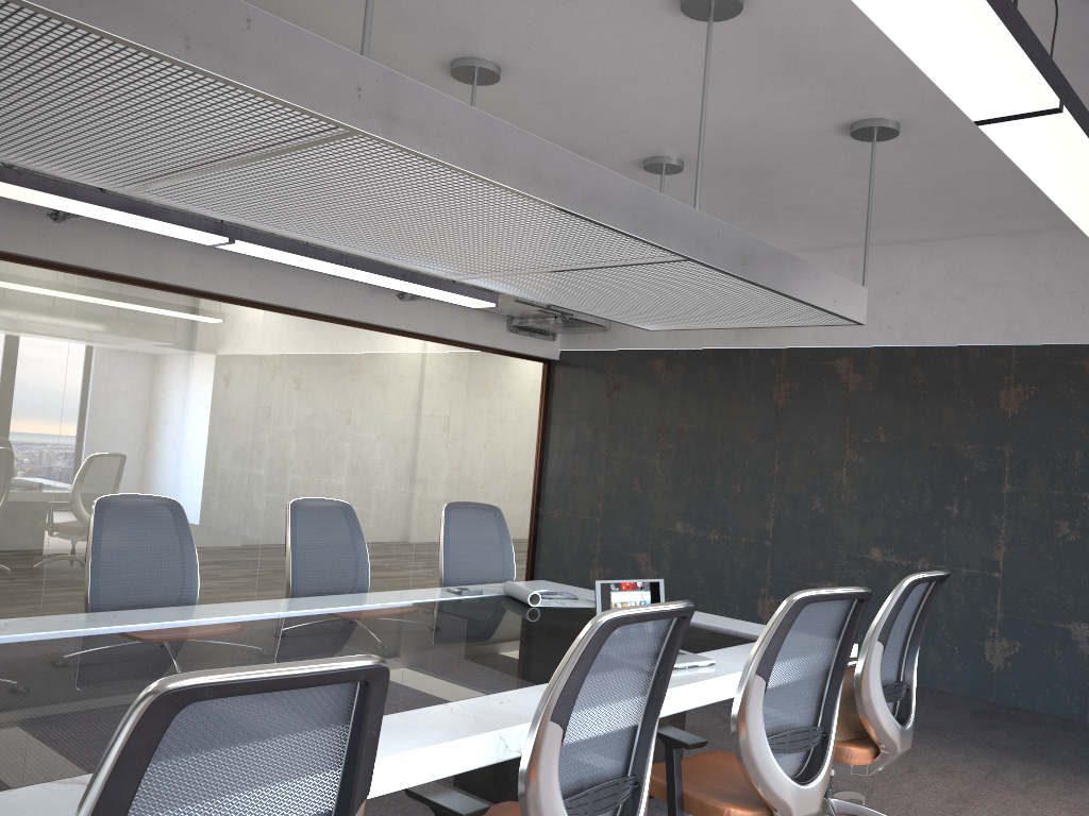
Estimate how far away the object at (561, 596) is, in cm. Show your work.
Endpoints: (540, 594), (577, 597)
Real size ≈ 19.3 cm
Size in the image = sqrt((577 - 540)^2 + (597 - 594)^2) = 37 px
Focal length ≈ 940 px
Depth = focal length * real size / size in the image = 940 * 19.3 / 37 = 490.3 cm
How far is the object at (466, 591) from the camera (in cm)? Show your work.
Endpoints: (446, 591), (483, 591)
Real size ≈ 18.5 cm
Size in the image = 483 - 446 = 37 px
Depth = focal length * real size / size in the image = 940 * 18.5 / 37 = 470.0 cm
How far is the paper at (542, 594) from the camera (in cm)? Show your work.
Endpoints: (504, 592), (594, 594)
Real size ≈ 45.6 cm
Size in the image = sqrt((594 - 504)^2 + (594 - 592)^2) = 90 px
Depth = focal length * real size / size in the image = 940 * 45.6 / 90 = 476.3 cm
